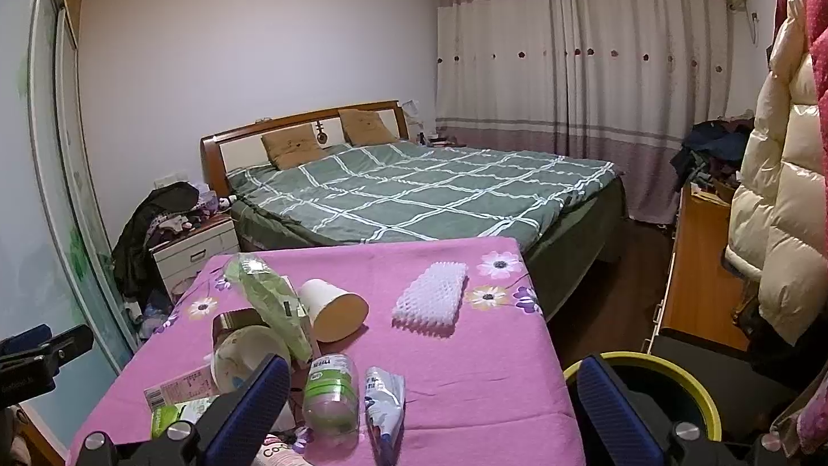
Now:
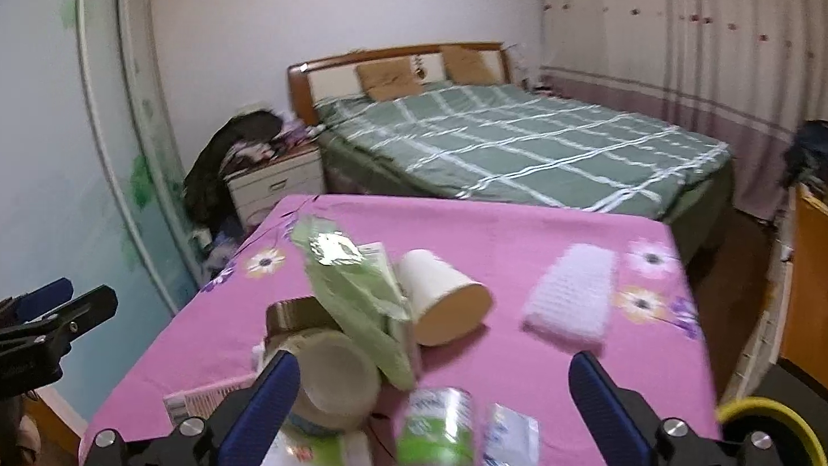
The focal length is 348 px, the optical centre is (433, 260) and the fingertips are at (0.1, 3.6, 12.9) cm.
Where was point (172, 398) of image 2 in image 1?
[150, 390]
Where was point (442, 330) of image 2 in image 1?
[333, 330]
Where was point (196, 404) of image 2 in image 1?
[169, 390]
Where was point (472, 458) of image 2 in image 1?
[354, 397]
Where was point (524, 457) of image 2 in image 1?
[393, 396]
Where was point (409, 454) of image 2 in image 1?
[311, 394]
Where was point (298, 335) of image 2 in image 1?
[237, 331]
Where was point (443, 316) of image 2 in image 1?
[331, 318]
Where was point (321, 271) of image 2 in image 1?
[249, 283]
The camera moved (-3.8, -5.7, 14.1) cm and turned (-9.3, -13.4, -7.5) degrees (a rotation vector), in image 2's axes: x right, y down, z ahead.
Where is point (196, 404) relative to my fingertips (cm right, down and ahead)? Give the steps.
Same point in image 1: (169, 390)
Lens distortion: significant, but it mostly cancels in the depth
Without the rotation = (169, 390) rotated by (9.3, 13.4, 7.5) degrees = (278, 292)
Parallax in y = 292 − 404 = -112 px
Pixels from centre = 292 − 260 = 32 px
Depth = (focal length × move down − pixels from centre × move ahead) / parallax = (348 × (-5.7) − 32 × 14.1) / (-112) = (-1983.6 − 451.2) / (-112) = -2434.8 / (-112) = 21.7 cm
Right of the camera ≈ -19.2 cm
Down from the camera ≈ 11.7 cm
From the fingertips = (right, down, depth) − fingertips = (-19.2, 11.7, 21.7) − (0.1, 3.6, 12.9) = (-19.3, 8.1, 8.8) cm
Is that point where the fingertips would close? no
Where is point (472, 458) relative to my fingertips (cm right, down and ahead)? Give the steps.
Same point in image 1: (354, 397)
Lens distortion: too large to triangulate
Depth ≈ 18.9 cm
Right of the camera ≈ 2.4 cm
Down from the camera ≈ 12.2 cm
From the fingertips = (right, down, depth) − fingertips = (2.4, 12.2, 18.9) − (0.1, 3.6, 12.9) = (2.3, 8.6, 6.0) cm
Is that point where the fingertips would close? no
